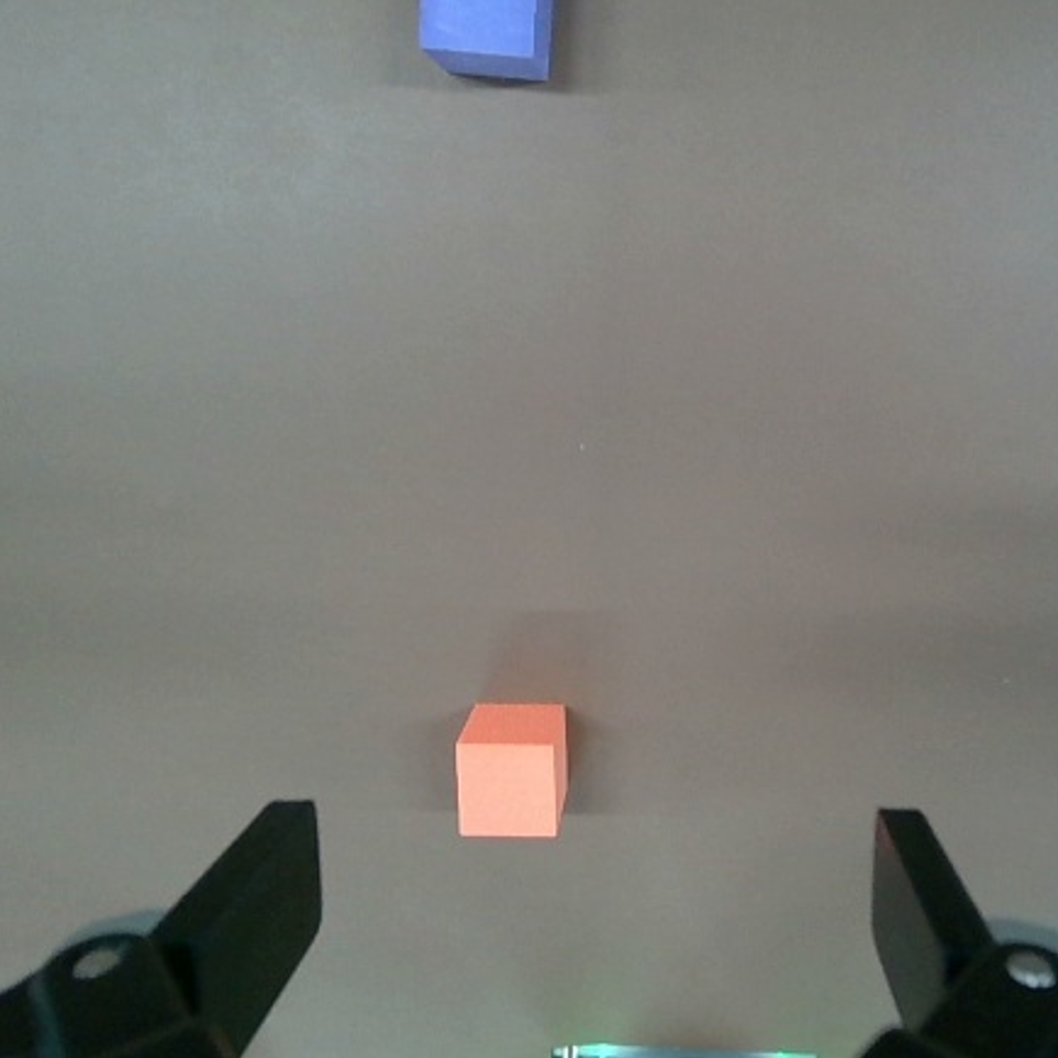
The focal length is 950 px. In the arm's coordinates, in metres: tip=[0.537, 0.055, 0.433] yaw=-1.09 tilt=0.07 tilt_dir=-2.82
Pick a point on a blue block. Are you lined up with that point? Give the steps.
Blue block: at (483, 25)
Where the gripper would land: (650, 445)
Offset right in the picture ≈ -0.081 m
Offset up in the picture ≈ 0.232 m
Picture right, in the arm's axes = (cos(yaw), sin(yaw)) = (cos(-1.09), sin(-1.09)) = (0.462, -0.887)
Picture up, in the arm's axes = (-sin(yaw), cos(yaw)) = (0.887, 0.462)
Move = offset right * picture right + offset up * picture up = -0.081 * (0.462, -0.887) + 0.232 * (0.887, 0.462) = (0.168, 0.179) m
New position = tip + move = (0.537, 0.055) + (0.168, 0.179) = (0.705, 0.234) m
Distance to move = sqrt(0.168^2 + 0.179^2) = 0.245 m
Lined up (within 0.02 m)? 0.245 >= 0.02, so no
